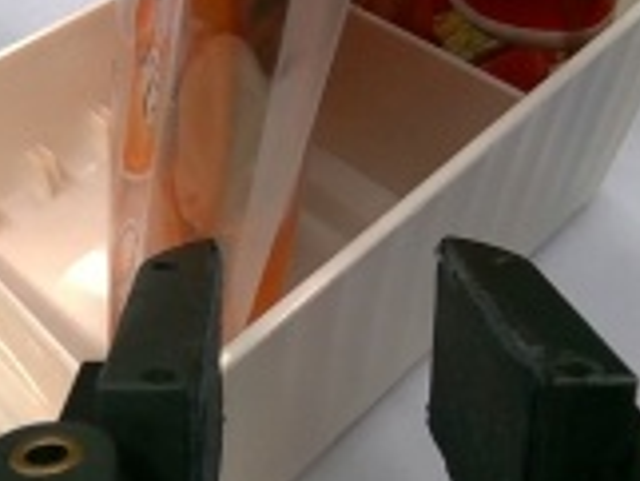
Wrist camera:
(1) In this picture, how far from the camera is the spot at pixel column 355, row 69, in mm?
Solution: 249 millimeters
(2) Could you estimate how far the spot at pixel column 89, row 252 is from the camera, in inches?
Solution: 10.2 inches
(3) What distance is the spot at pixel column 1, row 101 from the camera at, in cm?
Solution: 24.4 centimeters
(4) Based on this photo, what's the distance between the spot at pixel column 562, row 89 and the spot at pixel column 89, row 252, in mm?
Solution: 147 millimeters
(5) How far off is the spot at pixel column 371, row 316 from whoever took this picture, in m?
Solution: 0.170 meters
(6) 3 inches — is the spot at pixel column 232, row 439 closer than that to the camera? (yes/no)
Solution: No
